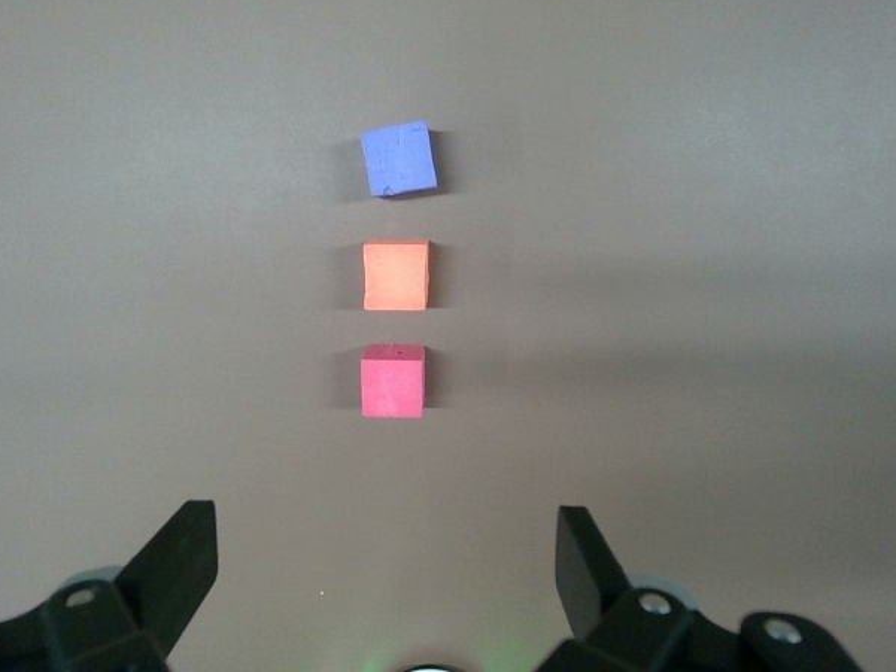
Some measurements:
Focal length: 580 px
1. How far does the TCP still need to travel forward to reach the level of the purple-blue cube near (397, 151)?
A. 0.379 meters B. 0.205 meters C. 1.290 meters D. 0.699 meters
A.
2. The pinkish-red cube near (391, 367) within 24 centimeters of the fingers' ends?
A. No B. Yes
A.
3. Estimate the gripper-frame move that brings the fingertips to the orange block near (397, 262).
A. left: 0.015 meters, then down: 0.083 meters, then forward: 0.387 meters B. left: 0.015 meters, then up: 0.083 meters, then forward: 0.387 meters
B.
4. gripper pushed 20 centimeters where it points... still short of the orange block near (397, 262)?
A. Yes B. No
A.
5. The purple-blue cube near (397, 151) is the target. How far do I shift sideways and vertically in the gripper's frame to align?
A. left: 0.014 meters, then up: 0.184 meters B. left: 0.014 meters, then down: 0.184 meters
A.
